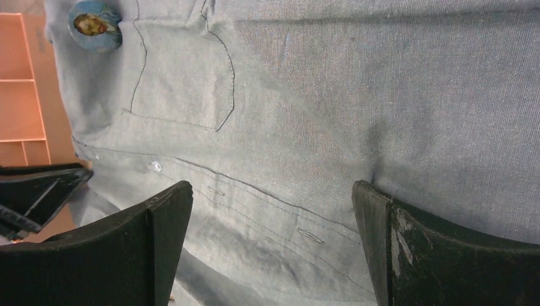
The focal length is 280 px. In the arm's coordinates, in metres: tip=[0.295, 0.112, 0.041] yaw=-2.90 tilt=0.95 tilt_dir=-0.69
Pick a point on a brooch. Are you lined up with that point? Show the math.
Brooch: at (95, 25)
Spot straight below the gripper: (304, 175)
Gap right in the picture ≈ -0.203 m
Gap up in the picture ≈ 0.116 m
Picture right, in the arm's axes = (cos(yaw), sin(yaw)) = (cos(-2.90), sin(-2.90)) = (-0.971, -0.239)
Picture up, in the arm's axes = (-sin(yaw), cos(yaw)) = (0.239, -0.971)
Move = gap right × picture right + gap up × picture up = -0.203 × (-0.971, -0.239) + 0.116 × (0.239, -0.971) = (0.225, -0.064) m
Target = tip + move = (0.295, 0.112) + (0.225, -0.064) = (0.520, 0.048) m
Distance to move = √(0.225² + (-0.064)²) = 0.234 m
Lined up (within 0.02 m)? 0.234 ≥ 0.02, so no
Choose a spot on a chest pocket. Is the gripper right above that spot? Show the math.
Chest pocket: at (181, 76)
Spot straight below the gripper: (304, 175)
Gap right in the picture ≈ -0.116 m
Gap up in the picture ≈ 0.067 m
Picture right, in the arm's axes = (cos(yaw), sin(yaw)) = (cos(-2.90), sin(-2.90)) = (-0.971, -0.239)
Picture up, in the arm's axes = (-sin(yaw), cos(yaw)) = (0.239, -0.971)
Move = gap right × picture right + gap up × picture up = -0.116 × (-0.971, -0.239) + 0.067 × (0.239, -0.971) = (0.129, -0.037) m
Target = tip + move = (0.295, 0.112) + (0.129, -0.037) = (0.424, 0.075) m
Distance to move = √(0.129² + (-0.037)²) = 0.134 m
Lined up (within 0.02 m)? 0.134 ≥ 0.02, so no
